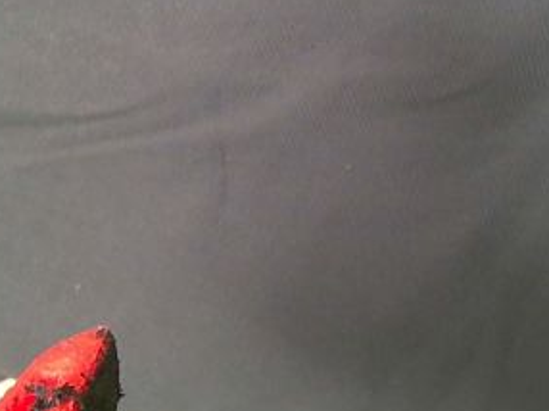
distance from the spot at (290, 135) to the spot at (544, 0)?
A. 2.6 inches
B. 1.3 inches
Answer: A
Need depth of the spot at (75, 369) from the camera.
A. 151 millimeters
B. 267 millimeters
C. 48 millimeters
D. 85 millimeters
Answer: D
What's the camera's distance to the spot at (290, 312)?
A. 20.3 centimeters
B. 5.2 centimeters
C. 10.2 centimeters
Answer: A
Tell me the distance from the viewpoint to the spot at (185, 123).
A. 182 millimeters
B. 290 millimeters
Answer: A
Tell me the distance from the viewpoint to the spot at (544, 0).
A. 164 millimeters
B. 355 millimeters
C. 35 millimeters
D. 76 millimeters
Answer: A
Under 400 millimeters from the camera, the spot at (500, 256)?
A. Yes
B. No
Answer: A
